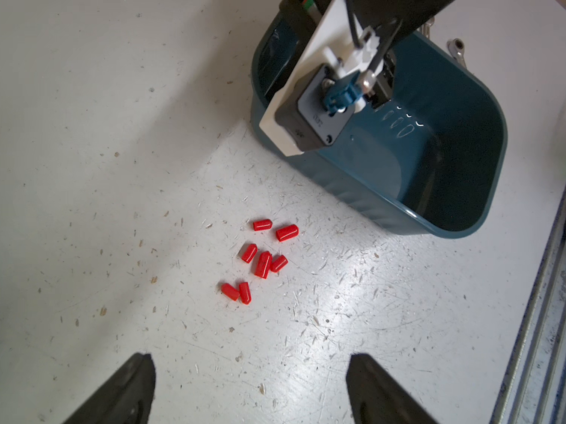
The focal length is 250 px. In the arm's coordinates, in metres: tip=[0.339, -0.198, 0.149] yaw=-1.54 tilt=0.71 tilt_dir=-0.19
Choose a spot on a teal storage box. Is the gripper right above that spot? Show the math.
Teal storage box: pixel (411, 163)
Where the gripper would land: (224, 316)
Error right in the picture: about 0.217 m
Error up in the picture: about 0.154 m
Picture right, in the arm's axes = (cos(yaw), sin(yaw)) = (cos(-1.54), sin(-1.54)) = (0.031, -1.000)
Picture up, in the arm's axes = (-sin(yaw), cos(yaw)) = (1.000, 0.031)
Move = error right * picture right + error up * picture up = 0.217 * (0.031, -1.000) + 0.154 * (1.000, 0.031) = (0.161, -0.212) m
Target = tip + move = (0.339, -0.198) + (0.161, -0.212) = (0.500, -0.410) m
Distance to move = sqrt(0.161^2 + (-0.212)^2) = 0.266 m
Lined up (within 0.02 m)? 0.266 >= 0.02, so no
